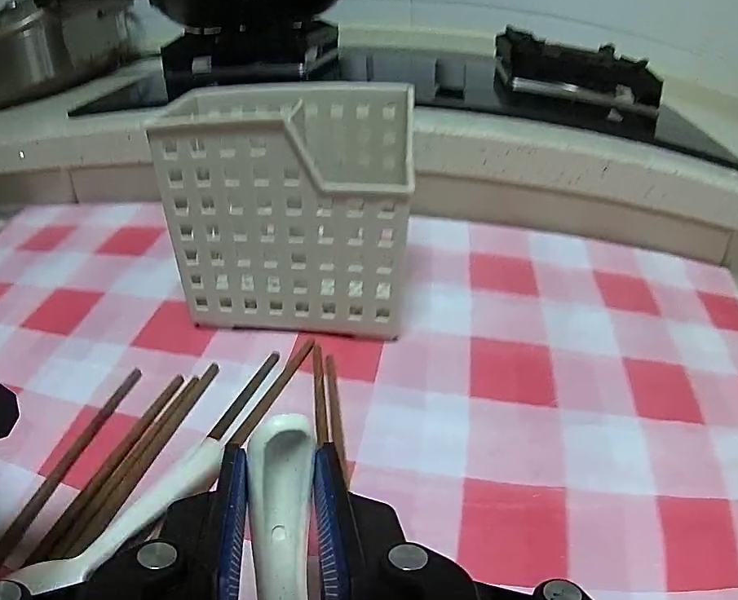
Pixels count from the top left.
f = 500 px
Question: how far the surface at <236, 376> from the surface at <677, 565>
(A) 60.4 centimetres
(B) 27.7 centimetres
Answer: B

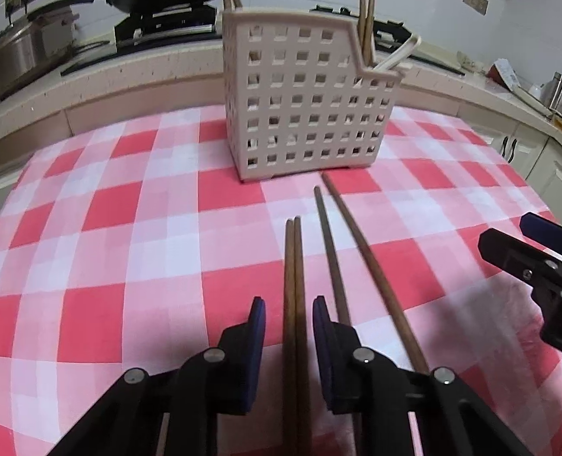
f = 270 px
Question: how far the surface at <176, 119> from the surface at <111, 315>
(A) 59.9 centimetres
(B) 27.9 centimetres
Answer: B

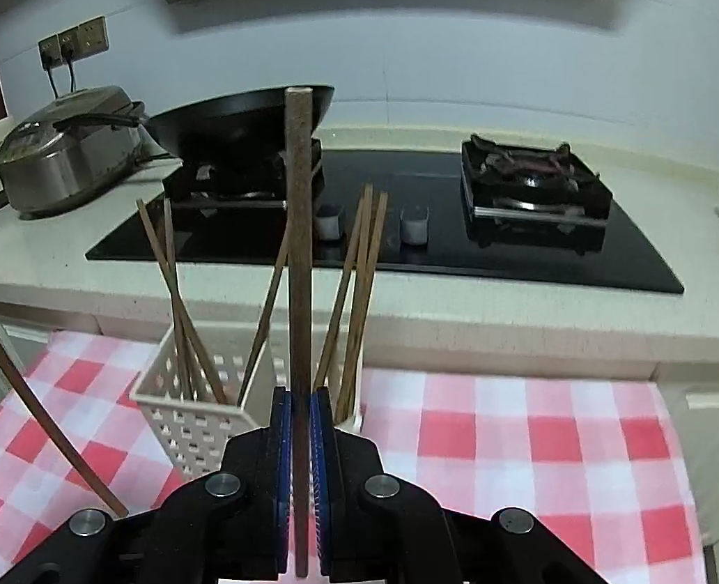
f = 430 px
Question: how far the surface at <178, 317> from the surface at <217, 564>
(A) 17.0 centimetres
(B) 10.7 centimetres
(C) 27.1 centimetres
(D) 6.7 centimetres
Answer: C

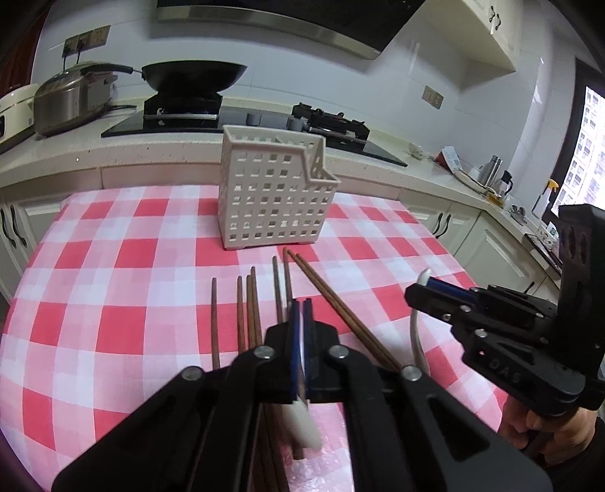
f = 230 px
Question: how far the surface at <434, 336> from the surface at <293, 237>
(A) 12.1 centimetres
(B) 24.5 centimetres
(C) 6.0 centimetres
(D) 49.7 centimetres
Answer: B

